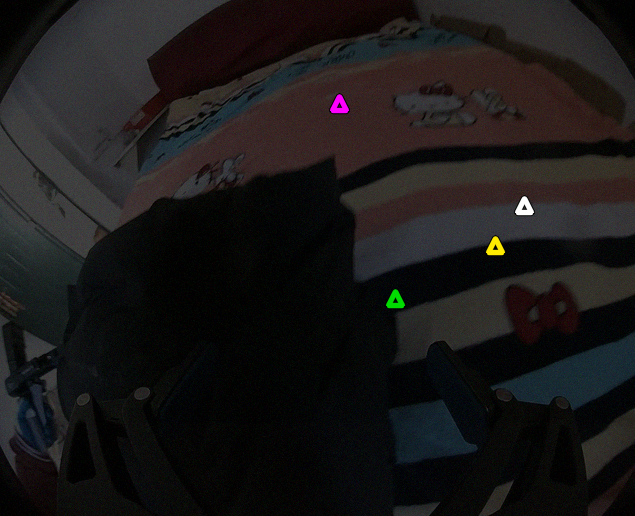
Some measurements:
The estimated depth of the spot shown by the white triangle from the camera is 19.0cm.
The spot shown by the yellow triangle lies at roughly 18.6cm from the camera.
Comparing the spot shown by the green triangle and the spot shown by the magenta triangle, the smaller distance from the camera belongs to the spot shown by the green triangle.
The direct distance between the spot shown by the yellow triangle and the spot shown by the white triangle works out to 7.4cm.
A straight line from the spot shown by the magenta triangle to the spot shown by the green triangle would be 45.7cm long.
